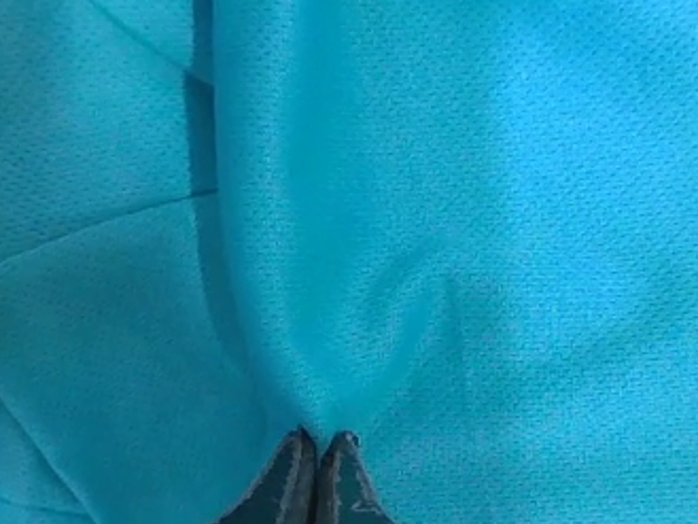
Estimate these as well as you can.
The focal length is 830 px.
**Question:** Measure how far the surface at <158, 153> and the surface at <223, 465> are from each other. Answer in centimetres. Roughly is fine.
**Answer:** about 6 cm

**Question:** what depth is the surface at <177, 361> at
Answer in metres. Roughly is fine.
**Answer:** about 0.16 m

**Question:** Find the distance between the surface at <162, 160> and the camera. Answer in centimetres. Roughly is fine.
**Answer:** about 16 cm

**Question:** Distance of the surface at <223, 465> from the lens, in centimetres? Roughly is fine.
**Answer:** about 16 cm

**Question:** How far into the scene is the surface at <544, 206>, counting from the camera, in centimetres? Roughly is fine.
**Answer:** about 16 cm

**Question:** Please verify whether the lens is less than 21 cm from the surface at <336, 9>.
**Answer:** yes

